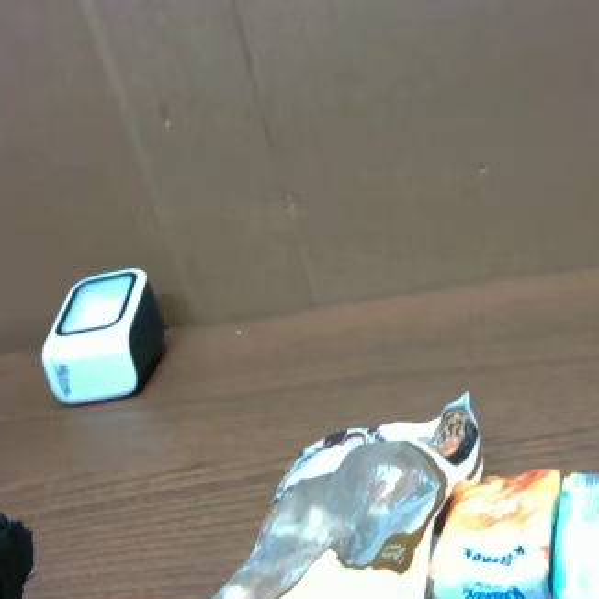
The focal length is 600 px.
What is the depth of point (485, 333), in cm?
52.3
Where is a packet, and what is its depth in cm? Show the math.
Position in the image: (491, 559)
Opposite edges: (439, 541), (549, 547)
Size in pixels = √((549 − 439)² + (547 − 541)²) = 110 px
Real size ≈ 4.7 cm
Distance from the camera = focal length × real size ÷ size in pixels = 600 × 4.7 ÷ 110 = 25.6 cm
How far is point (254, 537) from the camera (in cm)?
36.2
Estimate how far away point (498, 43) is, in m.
0.517
